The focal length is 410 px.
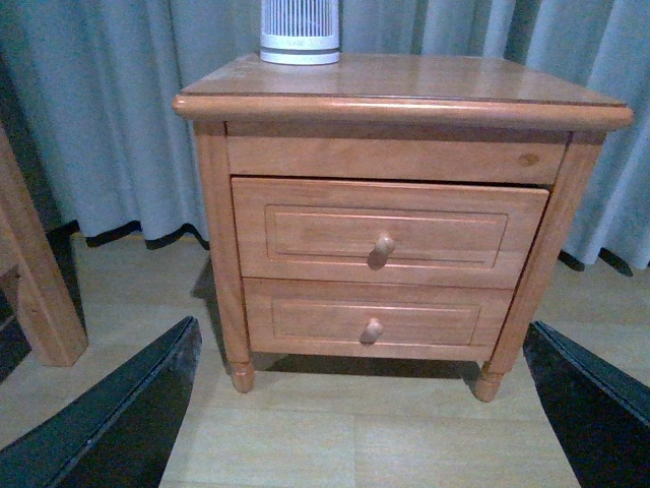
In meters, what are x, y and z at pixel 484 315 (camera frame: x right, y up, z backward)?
(0.211, -0.086, -0.531)

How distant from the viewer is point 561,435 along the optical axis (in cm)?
8.6

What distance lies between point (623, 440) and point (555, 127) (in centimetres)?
38.8

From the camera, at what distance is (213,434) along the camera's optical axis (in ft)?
2.011

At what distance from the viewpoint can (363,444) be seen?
0.604 meters

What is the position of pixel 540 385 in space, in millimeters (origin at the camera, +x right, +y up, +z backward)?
(50, -31, -93)

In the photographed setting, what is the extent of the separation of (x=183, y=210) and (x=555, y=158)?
0.809m

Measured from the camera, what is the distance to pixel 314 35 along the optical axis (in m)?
0.571

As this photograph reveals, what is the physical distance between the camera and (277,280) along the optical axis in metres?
0.518

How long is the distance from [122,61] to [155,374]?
0.843 metres

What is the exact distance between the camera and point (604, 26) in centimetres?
69.9

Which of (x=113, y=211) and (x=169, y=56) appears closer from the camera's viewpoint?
(x=169, y=56)

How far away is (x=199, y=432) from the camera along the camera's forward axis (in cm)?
61.5

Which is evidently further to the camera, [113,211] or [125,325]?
[113,211]

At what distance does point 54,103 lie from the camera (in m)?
0.791

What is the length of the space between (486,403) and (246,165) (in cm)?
54.1

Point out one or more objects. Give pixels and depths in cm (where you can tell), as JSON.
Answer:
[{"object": "drawer", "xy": [386, 231], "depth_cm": 47.0}, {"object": "nightstand", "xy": [406, 82]}]

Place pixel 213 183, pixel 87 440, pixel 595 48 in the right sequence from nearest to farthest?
pixel 87 440, pixel 213 183, pixel 595 48
